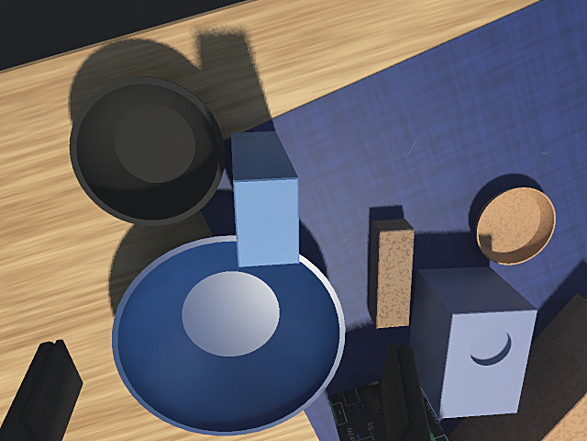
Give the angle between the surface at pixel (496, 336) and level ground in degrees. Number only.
0

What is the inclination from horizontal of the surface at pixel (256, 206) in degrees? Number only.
0

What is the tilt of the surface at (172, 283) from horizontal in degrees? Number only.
36

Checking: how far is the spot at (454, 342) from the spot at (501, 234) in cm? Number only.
10.5

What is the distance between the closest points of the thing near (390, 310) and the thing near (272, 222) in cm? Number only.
7.7

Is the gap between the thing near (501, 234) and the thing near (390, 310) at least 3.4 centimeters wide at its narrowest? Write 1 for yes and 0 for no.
1

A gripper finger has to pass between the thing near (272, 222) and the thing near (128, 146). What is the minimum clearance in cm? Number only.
0.4

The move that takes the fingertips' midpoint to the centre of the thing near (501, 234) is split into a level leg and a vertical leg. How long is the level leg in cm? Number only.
22.8

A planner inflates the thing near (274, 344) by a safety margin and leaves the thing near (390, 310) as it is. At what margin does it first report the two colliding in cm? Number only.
3.4

